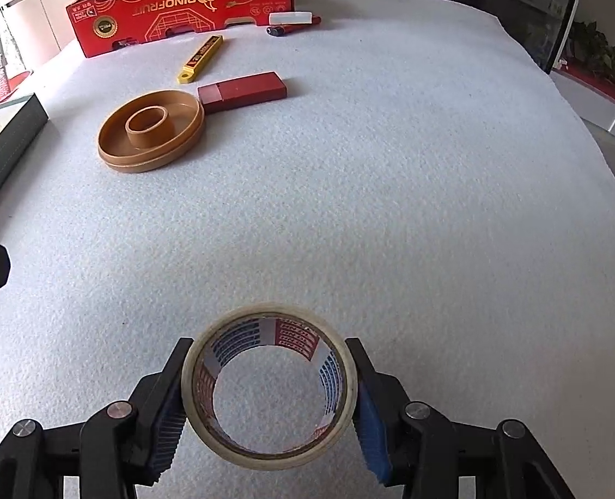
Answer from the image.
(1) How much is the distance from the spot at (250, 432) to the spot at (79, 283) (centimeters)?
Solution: Just about 12.6 centimeters.
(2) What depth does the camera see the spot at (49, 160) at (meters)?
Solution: That's 0.216 meters.
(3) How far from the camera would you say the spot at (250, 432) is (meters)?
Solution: Depth: 0.125 meters.
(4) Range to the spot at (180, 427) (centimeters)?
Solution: Maybe 8.4 centimeters.
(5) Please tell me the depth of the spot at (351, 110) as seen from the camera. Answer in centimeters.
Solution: I'd estimate 24.3 centimeters.
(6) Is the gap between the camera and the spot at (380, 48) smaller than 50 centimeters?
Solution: Yes
